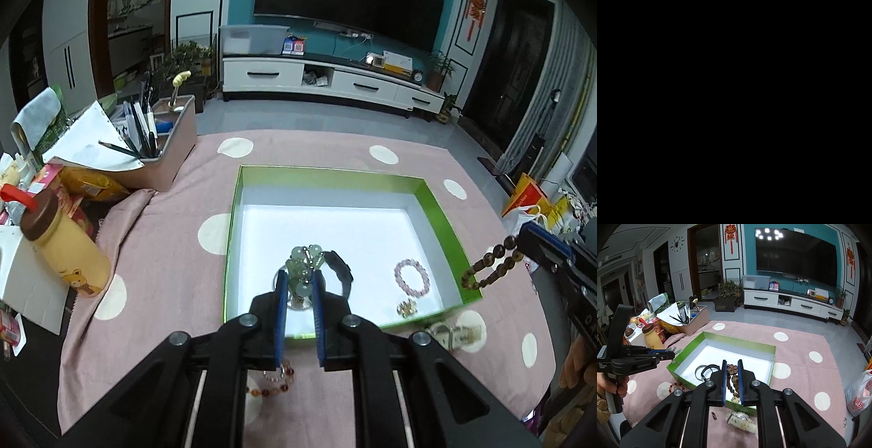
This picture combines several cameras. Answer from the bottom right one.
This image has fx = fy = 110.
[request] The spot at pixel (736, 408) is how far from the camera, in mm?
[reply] 198 millimeters
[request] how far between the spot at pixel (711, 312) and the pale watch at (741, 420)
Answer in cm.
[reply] 192.9 centimeters
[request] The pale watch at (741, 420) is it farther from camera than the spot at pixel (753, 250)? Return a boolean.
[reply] false
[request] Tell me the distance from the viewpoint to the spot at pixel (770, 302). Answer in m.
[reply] 1.671 meters
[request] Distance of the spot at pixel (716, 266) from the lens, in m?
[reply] 3.363 meters
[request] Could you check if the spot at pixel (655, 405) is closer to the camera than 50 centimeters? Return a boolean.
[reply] true
